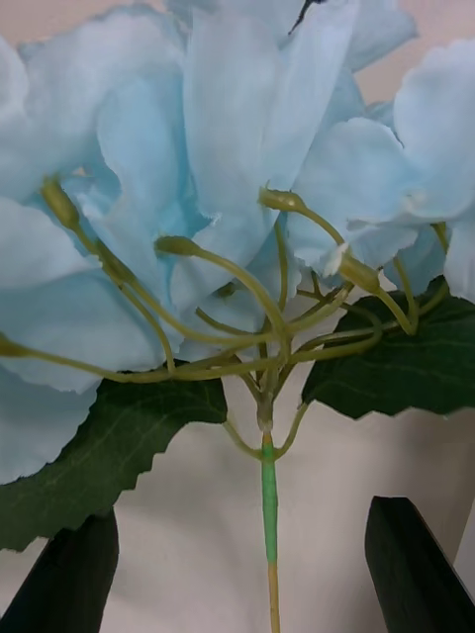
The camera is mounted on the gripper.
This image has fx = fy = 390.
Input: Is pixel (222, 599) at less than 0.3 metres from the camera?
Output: yes
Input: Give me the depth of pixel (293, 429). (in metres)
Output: approx. 0.144 metres
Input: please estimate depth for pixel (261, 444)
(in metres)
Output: approx. 0.142 metres
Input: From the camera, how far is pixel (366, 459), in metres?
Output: approx. 0.143 metres
